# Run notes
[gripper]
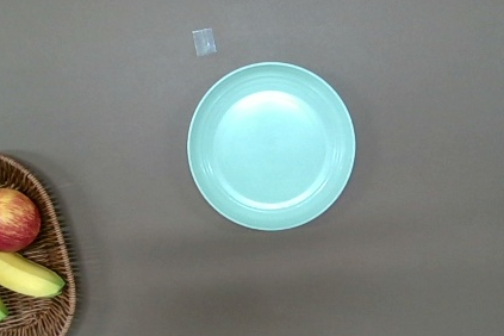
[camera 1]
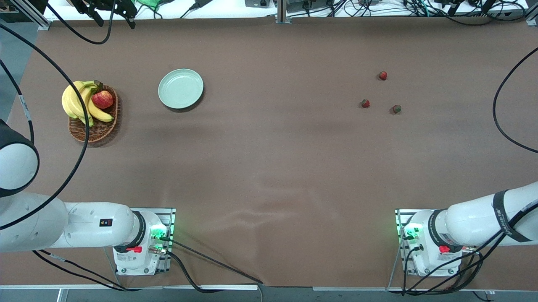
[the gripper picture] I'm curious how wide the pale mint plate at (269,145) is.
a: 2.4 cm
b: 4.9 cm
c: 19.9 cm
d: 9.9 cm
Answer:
c
